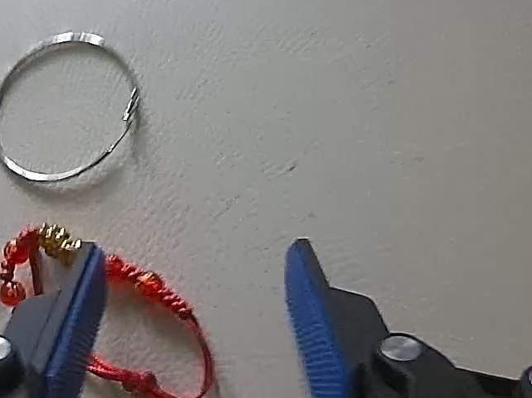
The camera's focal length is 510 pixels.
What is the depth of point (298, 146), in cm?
14.3
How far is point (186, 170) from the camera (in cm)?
14.5
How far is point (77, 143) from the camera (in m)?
0.154
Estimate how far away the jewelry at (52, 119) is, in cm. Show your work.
True size: about 5.2 cm
Endpoints: (6, 168), (117, 52)
Apparent size = sqrt((117 - 6)^2 + (168 - 52)^2) = 161 px
Distance = focal length * true size / apparent size = 510 * 5.2 / 161 = 16.5 cm
